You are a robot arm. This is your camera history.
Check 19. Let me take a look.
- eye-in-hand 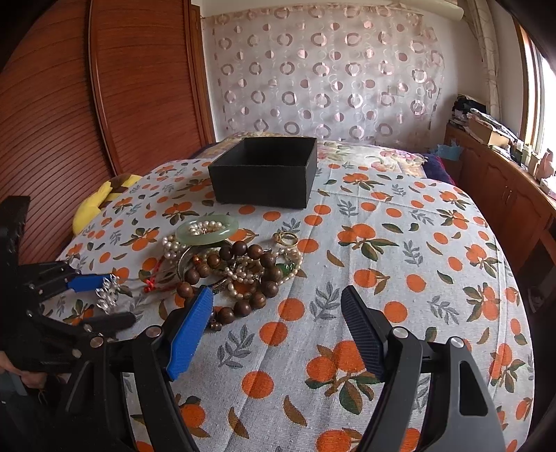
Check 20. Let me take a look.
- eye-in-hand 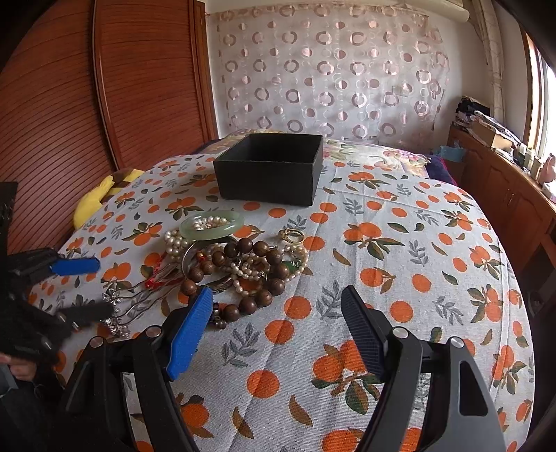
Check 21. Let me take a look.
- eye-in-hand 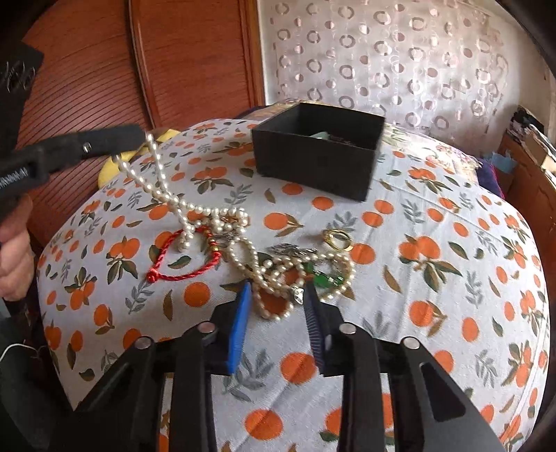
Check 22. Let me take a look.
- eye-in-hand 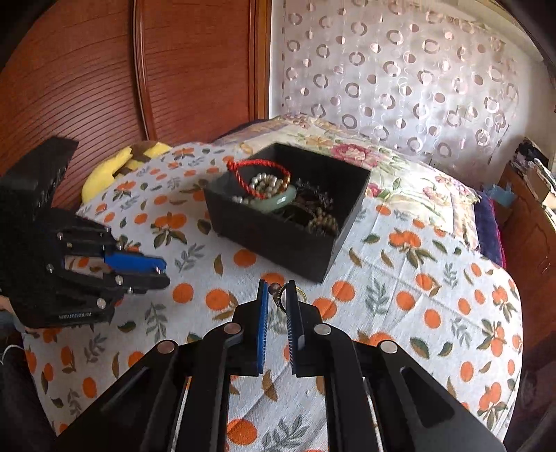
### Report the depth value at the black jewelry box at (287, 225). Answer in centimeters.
Around 15.2cm.

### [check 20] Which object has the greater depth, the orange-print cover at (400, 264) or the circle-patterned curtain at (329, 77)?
The circle-patterned curtain.

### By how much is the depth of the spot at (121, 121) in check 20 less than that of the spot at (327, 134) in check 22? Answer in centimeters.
47.9cm.

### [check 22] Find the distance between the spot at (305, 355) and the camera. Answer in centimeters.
Around 7.2cm.

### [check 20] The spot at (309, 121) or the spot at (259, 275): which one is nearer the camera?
The spot at (259, 275).

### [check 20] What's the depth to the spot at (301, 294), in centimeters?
Around 16.8cm.

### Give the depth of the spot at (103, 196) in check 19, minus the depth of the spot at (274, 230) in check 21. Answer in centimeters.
30.2cm.

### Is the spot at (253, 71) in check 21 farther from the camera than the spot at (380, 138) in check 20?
No.

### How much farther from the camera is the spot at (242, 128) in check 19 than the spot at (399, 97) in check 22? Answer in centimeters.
80.5cm.

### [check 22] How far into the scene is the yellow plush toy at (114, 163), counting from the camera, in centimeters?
Around 44.0cm.

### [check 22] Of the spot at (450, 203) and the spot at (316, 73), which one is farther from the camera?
The spot at (316, 73).

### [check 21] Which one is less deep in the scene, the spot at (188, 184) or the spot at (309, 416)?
The spot at (309, 416).

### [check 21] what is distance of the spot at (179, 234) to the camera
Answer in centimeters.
Around 18.6cm.

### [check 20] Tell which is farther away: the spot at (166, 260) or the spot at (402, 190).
The spot at (402, 190).

